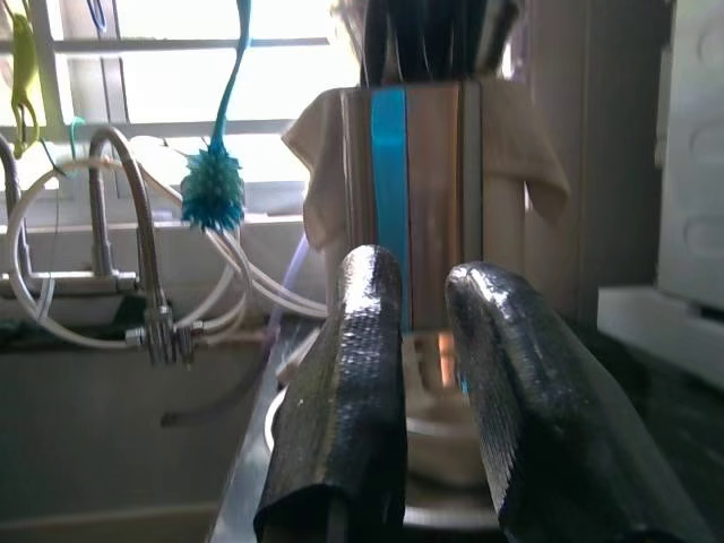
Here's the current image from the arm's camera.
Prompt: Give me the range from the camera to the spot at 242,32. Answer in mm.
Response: 499 mm.

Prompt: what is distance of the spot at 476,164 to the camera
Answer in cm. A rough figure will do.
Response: 34 cm.

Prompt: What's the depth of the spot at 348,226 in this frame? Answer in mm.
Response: 369 mm.

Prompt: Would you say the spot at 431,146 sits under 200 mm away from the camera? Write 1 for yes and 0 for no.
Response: 0

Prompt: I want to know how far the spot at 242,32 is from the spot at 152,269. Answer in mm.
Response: 280 mm.

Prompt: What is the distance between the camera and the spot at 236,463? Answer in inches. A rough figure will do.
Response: 11 in.

